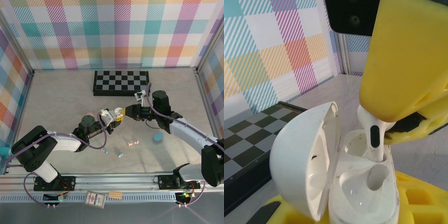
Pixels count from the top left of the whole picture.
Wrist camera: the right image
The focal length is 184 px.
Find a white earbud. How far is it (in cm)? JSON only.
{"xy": [375, 136], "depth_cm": 6.2}
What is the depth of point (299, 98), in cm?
60.8
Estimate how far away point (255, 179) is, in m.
0.30
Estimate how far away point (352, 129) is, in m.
0.42
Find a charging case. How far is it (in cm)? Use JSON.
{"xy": [365, 187], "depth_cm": 5.7}
